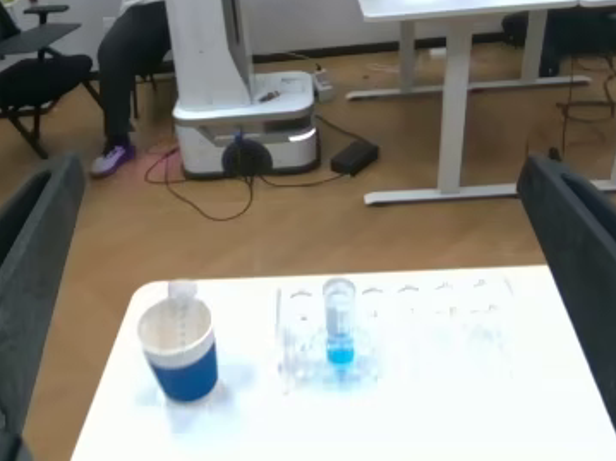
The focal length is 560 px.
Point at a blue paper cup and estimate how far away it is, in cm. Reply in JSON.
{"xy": [174, 324], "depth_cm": 54.1}
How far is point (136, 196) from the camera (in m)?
2.274
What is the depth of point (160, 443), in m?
0.527
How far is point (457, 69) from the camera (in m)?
1.743
